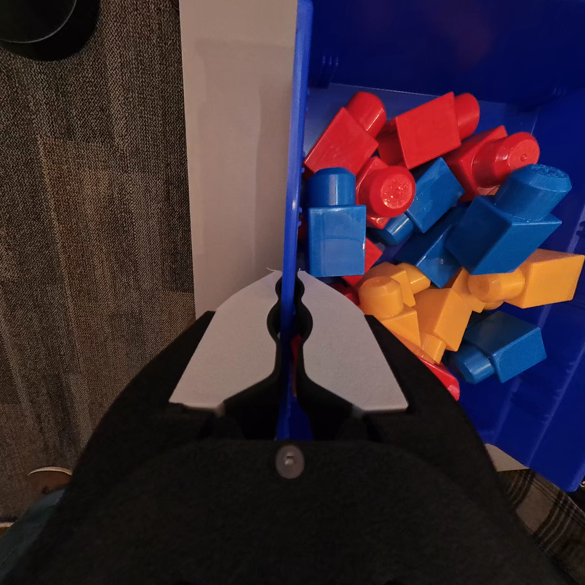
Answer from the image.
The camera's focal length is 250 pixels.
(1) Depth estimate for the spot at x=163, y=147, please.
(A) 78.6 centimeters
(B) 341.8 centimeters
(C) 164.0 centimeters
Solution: A
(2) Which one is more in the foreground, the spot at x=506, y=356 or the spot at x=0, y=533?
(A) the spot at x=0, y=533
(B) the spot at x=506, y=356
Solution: B
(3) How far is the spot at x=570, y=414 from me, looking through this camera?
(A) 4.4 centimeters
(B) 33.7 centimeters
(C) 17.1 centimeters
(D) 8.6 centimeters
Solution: C
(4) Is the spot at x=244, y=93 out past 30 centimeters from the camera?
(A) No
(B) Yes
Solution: A
